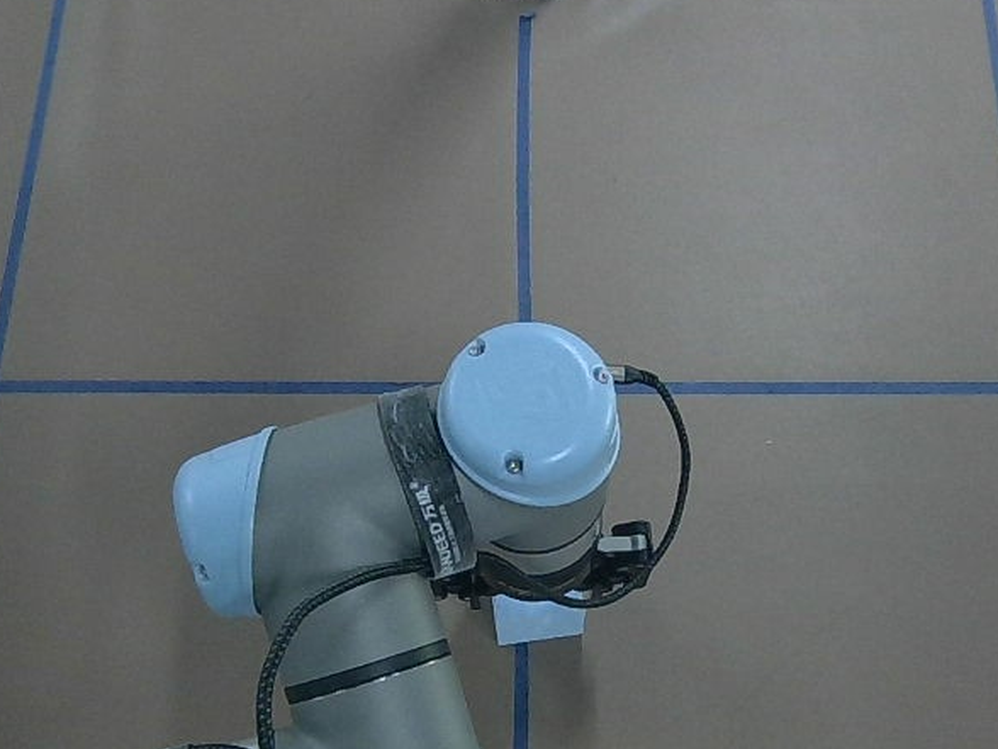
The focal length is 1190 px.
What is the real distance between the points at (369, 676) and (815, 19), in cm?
79.4
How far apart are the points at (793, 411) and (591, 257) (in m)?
0.202
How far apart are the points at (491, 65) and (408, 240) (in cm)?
18.9
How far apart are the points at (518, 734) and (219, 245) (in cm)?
45.5
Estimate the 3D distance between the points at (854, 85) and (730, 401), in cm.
32.1
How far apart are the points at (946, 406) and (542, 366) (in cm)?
50.5
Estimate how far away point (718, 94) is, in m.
0.998
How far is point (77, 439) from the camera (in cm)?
88.5
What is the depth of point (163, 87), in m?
0.992
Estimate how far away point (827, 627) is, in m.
0.833
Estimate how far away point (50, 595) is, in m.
0.835
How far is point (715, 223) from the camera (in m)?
0.950
